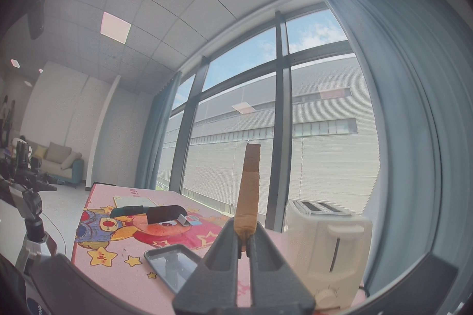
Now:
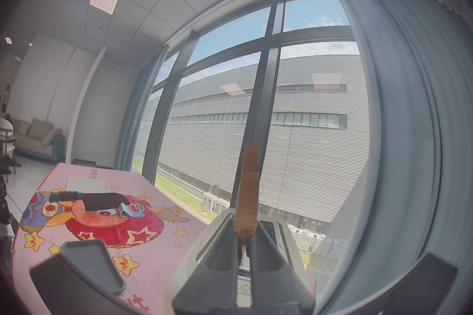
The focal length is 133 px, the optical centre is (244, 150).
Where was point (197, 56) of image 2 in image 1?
[211, 80]
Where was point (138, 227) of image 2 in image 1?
[203, 232]
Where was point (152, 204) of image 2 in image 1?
[203, 215]
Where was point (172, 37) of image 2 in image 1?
[184, 64]
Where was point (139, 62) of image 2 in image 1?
[154, 89]
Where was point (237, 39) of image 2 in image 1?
[249, 63]
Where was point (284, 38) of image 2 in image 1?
[292, 58]
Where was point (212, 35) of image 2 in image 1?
[223, 61]
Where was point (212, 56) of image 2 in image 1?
[228, 81]
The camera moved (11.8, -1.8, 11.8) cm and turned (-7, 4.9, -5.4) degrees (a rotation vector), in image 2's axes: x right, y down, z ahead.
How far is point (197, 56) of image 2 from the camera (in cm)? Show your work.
Match in image 1: (211, 80)
Lens distortion: too large to triangulate
Estimated depth ≈ 156.6 cm
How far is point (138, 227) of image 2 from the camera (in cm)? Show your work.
Match in image 1: (203, 232)
Lens distortion: too large to triangulate
Estimated depth ≈ 29.5 cm
